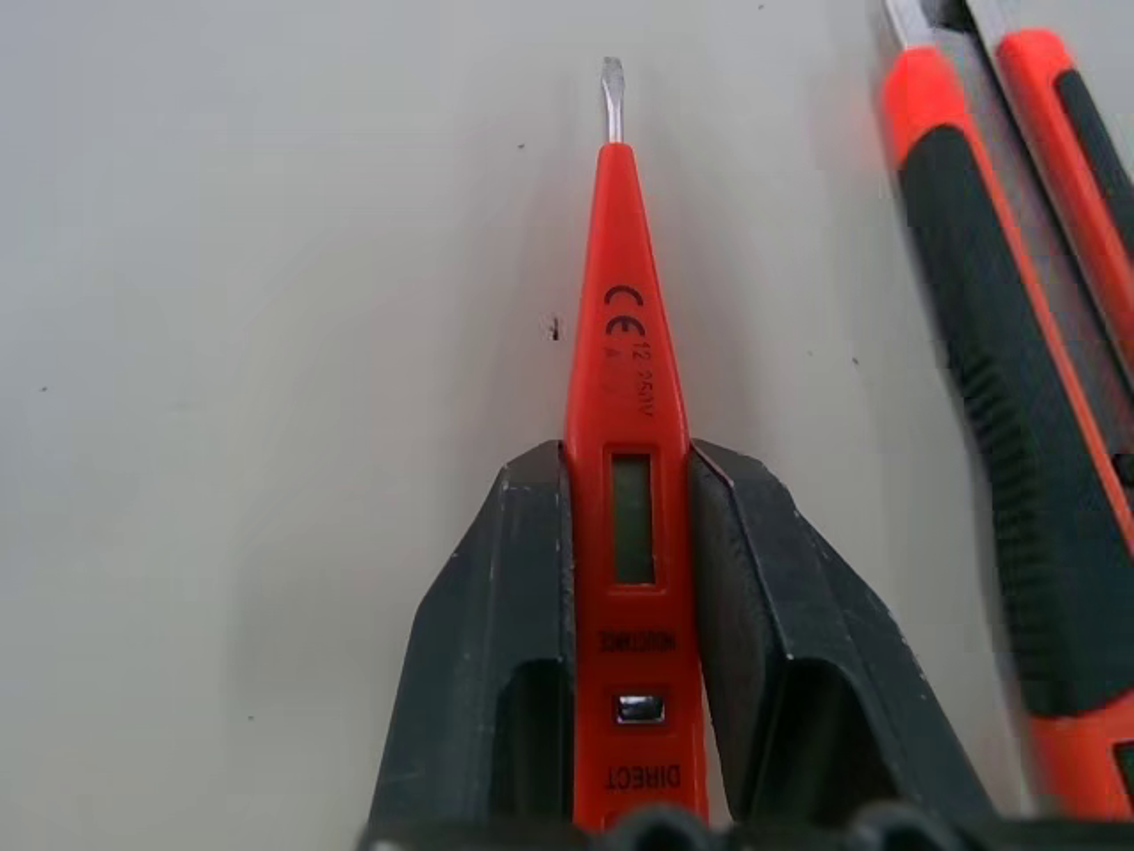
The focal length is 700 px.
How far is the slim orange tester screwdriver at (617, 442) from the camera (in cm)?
9.0
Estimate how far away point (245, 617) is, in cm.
9.3
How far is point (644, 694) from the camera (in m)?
0.081
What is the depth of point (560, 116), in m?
0.117
